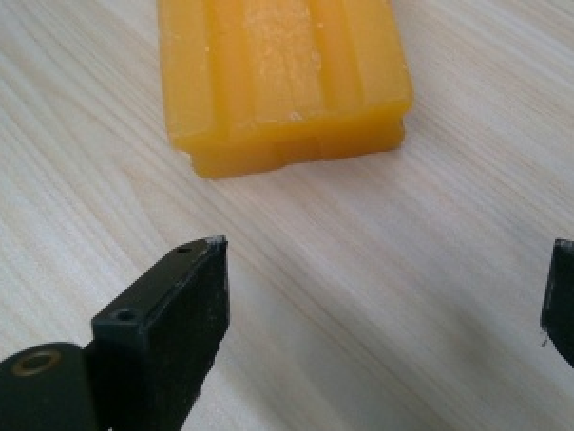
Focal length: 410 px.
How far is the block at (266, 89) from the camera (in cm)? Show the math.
Real size ≈ 7.2 cm
Opposite edges: (162, 89), (413, 89)
Size in the image = 413 − 162 = 251 px
Depth = focal length × real size / size in the image = 410 × 7.2 / 251 = 11.8 cm
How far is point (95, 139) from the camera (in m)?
0.147
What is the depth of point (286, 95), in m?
0.118
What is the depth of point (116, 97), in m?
0.152
